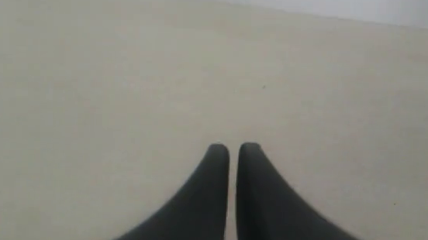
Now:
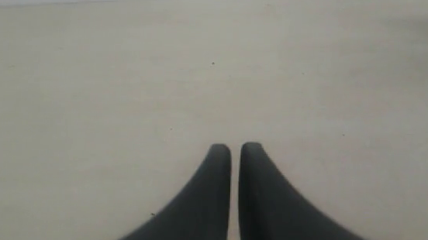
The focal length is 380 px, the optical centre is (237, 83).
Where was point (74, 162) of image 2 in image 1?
[112, 166]
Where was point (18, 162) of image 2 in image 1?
[58, 154]
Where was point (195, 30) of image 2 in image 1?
[252, 44]
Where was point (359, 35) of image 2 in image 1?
[427, 83]
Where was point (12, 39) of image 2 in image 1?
[71, 19]
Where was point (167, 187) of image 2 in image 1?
hidden
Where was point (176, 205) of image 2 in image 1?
on the gripper
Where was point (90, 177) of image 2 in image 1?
[126, 187]
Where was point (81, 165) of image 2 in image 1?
[119, 171]
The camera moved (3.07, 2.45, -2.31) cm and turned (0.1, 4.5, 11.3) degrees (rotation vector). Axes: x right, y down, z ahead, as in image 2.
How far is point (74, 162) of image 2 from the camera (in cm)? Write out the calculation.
Match in image 1: (112, 166)
Lens distortion: small
Corrected for the turn = (112, 166) rotated by (-0.1, -4.5, -11.3) degrees = (98, 196)
Disparity in y = 196 - 162 = 34 px
Pixels from centre = 196 - 83 = 113 px
Depth = (focal length × move down - pixels from centre × move ahead) / disparity = (380 × 2.45 - 113 × (-2.31)) / 34 = (931 - (-261.03)) / 34 = 1192.03 / 34 = 35.1 cm
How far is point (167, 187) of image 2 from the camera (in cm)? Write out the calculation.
Match in image 1: hidden, so can't triangulate
Estimated depth ≈ 33.0 cm
